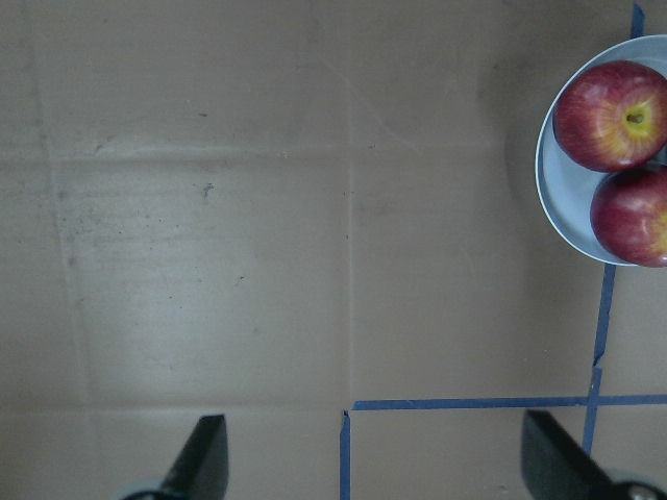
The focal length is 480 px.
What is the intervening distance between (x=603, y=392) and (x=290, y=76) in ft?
1.340

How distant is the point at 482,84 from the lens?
1.291 ft

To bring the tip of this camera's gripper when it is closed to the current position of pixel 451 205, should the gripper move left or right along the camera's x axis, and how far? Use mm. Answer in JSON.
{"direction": "right", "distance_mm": 86}

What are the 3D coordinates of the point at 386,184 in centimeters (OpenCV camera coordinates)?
(3.9, -5.3, 41.1)

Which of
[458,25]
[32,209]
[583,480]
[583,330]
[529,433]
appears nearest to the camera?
[583,480]

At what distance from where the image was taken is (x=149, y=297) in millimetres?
430

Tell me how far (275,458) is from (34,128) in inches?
14.42

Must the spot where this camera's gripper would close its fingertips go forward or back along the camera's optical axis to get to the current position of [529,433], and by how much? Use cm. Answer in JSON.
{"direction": "back", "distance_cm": 2.1}

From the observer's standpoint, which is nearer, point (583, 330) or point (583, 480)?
point (583, 480)

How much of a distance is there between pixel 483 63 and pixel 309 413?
34.7 centimetres

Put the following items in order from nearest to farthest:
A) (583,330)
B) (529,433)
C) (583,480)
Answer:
(583,480) < (529,433) < (583,330)

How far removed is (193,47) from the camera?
0.385m

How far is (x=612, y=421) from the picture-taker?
0.465 m

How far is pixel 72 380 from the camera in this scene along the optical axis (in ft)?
1.468

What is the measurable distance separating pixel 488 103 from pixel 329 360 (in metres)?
0.265

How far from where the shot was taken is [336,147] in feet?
1.325

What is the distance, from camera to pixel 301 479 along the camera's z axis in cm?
47.6

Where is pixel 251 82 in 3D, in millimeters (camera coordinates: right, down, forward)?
(-72, -133, 391)

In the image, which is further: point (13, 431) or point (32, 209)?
point (13, 431)

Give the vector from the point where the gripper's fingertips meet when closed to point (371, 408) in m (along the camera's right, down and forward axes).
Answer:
(0.019, 0.095, 0.299)

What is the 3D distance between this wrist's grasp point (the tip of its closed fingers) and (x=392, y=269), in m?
0.274

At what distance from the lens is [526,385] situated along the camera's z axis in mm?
455

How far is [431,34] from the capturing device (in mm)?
385

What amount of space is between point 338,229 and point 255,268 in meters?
0.081

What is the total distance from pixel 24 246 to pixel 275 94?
25.5 cm

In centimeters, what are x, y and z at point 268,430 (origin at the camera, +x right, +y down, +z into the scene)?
(-6.9, 17.7, 46.3)

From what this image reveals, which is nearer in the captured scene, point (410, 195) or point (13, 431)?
point (410, 195)
